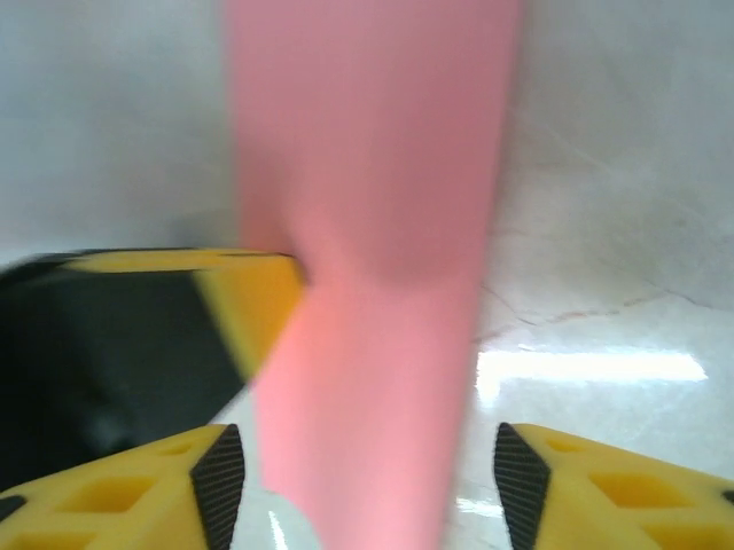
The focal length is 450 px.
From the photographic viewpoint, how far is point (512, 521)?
8.5cm

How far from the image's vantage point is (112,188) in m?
0.184

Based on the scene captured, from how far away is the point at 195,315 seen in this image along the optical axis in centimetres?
11.8

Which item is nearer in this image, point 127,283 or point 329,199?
point 127,283

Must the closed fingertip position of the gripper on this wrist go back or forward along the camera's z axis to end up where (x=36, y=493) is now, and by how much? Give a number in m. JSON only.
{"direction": "back", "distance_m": 0.028}

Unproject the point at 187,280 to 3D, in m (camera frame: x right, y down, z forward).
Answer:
(-0.045, 0.001, 0.116)

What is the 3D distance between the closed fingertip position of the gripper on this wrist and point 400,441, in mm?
76

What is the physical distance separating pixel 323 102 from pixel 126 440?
0.110 metres

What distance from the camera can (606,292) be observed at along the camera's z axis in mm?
117

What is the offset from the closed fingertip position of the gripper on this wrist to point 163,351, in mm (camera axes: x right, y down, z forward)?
(-53, -16, 23)

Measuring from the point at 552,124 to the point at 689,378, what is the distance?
0.245ft

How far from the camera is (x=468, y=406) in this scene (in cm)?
14.6

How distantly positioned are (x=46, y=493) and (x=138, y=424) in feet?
0.176

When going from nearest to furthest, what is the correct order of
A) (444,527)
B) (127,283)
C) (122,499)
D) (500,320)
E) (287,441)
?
(122,499) → (127,283) → (500,320) → (444,527) → (287,441)

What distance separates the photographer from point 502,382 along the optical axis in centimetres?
13.8

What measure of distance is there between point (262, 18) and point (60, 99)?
0.340 feet

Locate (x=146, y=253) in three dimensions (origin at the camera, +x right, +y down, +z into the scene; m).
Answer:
(-0.071, -0.007, 0.147)

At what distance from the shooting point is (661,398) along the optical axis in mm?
120

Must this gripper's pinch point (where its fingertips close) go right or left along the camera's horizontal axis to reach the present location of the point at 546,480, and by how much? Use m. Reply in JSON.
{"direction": "right", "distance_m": 0.027}

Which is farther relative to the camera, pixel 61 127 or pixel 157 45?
pixel 61 127

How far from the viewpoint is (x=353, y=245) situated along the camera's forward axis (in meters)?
0.145

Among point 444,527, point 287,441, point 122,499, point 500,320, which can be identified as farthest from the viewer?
point 287,441

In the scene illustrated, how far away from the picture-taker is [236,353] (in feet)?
0.410

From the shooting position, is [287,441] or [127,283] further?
[287,441]

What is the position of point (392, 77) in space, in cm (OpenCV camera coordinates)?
(0.8, -5.4, 12.2)

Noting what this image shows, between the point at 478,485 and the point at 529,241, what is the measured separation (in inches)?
3.50

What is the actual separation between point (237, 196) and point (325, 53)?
0.057 meters
